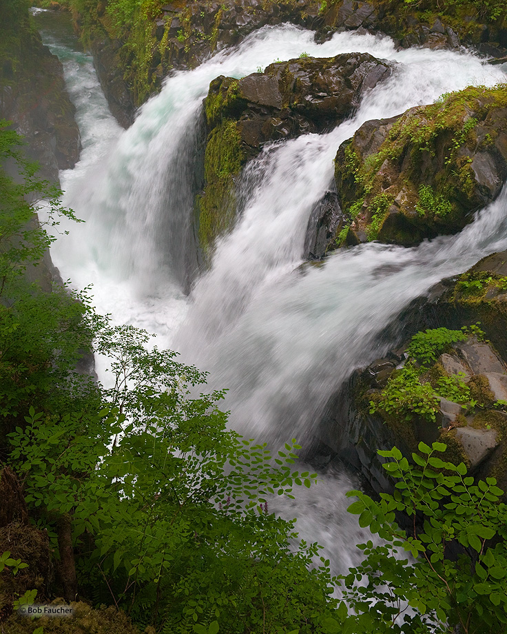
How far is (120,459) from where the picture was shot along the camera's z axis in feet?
6.86

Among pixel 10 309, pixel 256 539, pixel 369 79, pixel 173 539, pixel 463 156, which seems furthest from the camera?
pixel 369 79

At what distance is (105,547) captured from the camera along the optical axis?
1.89m

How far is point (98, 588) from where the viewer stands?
8.14ft

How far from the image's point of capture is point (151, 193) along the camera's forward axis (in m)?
10.9

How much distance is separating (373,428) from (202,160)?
7817mm

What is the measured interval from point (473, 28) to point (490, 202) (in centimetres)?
643

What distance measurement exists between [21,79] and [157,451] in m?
16.5

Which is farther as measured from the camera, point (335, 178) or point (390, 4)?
point (390, 4)

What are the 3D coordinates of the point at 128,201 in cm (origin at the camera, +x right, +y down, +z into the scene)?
(-328, -302, 1155)

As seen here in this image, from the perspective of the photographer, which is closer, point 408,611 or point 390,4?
point 408,611

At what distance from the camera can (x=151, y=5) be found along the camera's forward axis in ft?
44.3

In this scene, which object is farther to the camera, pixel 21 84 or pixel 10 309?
pixel 21 84

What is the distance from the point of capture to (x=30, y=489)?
220cm

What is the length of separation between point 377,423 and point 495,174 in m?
3.38

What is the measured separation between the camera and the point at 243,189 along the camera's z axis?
856 cm

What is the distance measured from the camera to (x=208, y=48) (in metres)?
12.5

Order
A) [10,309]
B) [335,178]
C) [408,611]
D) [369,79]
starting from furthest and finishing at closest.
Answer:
[369,79], [335,178], [10,309], [408,611]

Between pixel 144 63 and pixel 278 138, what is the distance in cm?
834

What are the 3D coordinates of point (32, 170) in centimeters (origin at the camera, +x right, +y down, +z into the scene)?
(-239, -158, 476)

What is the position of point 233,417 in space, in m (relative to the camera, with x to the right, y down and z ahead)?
(-0.24, 1.21, 5.31)

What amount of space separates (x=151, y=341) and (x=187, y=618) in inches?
277

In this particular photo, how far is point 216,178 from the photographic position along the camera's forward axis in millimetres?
9234
